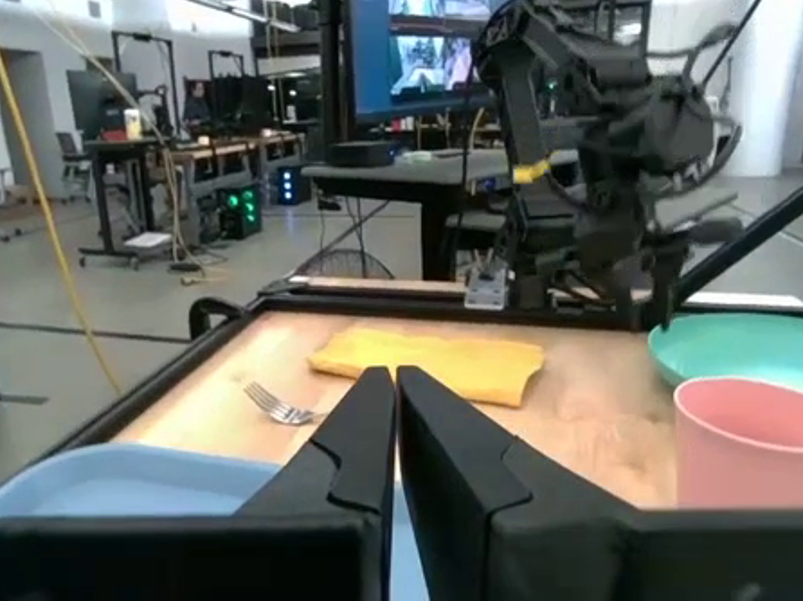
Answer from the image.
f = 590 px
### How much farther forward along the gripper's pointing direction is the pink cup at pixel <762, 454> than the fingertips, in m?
Approx. 0.144 m.

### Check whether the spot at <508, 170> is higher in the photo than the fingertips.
Yes.

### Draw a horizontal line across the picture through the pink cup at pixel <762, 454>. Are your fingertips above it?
Yes.

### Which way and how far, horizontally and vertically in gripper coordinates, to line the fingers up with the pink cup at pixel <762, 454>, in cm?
Move the gripper 20.2 cm right and 12.2 cm down.

